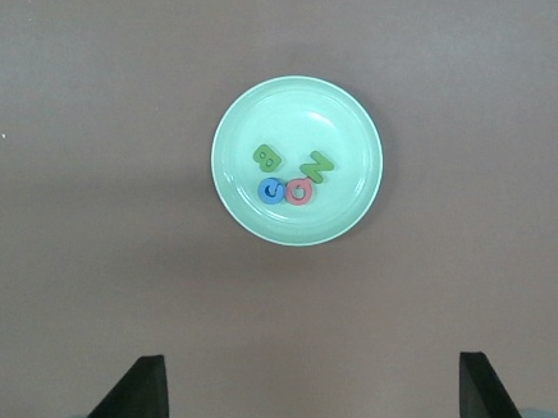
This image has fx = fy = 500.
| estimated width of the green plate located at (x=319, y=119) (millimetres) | 199 |
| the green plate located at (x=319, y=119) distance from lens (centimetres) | 58 |
